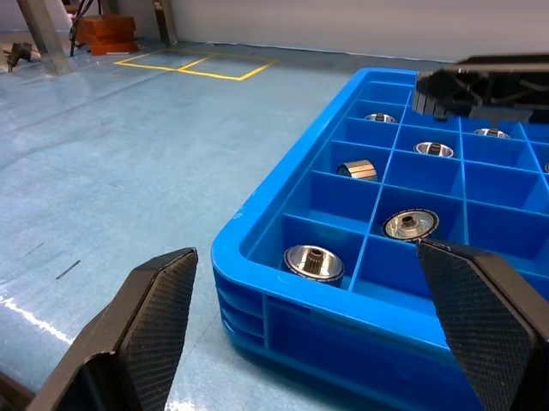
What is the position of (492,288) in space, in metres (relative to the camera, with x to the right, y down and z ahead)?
(0.045, 0.017, 0.070)

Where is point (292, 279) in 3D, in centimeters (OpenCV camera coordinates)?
(0.7, 2.9, 13.8)

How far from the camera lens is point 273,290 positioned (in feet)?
0.440

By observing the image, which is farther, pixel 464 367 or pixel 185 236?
pixel 185 236

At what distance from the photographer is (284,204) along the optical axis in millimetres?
202

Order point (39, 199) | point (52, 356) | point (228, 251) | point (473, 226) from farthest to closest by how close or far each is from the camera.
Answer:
point (39, 199), point (473, 226), point (52, 356), point (228, 251)

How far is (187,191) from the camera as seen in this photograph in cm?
30.1

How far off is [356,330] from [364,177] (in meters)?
0.142

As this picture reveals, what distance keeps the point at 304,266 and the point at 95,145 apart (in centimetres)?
30.2

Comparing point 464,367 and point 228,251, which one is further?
point 228,251

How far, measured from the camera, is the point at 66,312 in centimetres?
19.8

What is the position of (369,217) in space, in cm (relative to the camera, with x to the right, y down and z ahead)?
(6.7, 0.7, 24.3)

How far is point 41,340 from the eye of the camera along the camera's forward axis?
186 mm

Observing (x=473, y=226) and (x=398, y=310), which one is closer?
(x=398, y=310)

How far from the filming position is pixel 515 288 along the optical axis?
6.9cm

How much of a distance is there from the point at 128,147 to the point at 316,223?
0.264 meters

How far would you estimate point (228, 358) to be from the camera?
0.173 meters

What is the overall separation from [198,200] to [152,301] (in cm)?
22.1

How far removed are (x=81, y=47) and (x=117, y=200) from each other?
2.187 ft

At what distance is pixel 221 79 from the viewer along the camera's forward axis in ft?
1.887

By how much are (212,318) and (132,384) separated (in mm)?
133

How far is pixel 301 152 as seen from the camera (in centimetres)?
22.7

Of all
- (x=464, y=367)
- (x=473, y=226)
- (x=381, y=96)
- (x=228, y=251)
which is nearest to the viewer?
(x=464, y=367)
